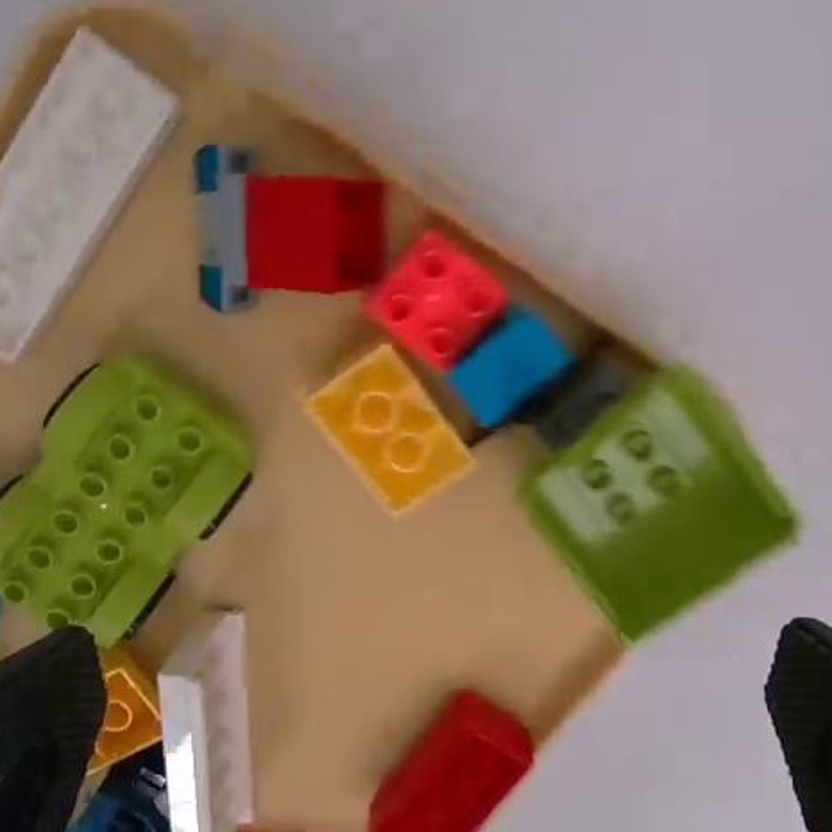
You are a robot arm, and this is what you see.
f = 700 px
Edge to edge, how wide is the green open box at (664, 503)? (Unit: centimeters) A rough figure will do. 7 centimeters
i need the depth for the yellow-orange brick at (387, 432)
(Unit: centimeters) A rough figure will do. 23 centimeters
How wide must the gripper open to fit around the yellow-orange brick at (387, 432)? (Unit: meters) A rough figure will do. 0.03 meters
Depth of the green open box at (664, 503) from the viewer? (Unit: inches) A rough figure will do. 9 inches
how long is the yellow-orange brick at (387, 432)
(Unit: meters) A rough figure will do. 0.05 meters
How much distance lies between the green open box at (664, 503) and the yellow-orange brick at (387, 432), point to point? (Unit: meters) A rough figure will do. 0.09 meters
